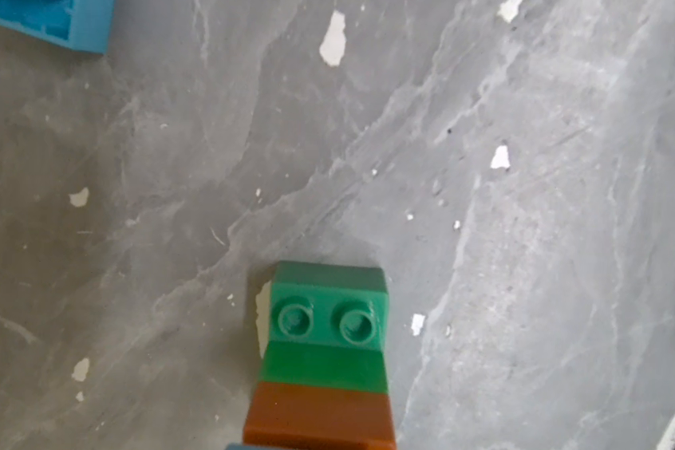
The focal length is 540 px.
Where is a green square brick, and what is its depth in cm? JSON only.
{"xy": [325, 301], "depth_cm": 13.7}
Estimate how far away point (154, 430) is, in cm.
17.8
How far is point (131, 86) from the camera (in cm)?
15.0
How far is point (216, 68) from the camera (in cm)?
14.7
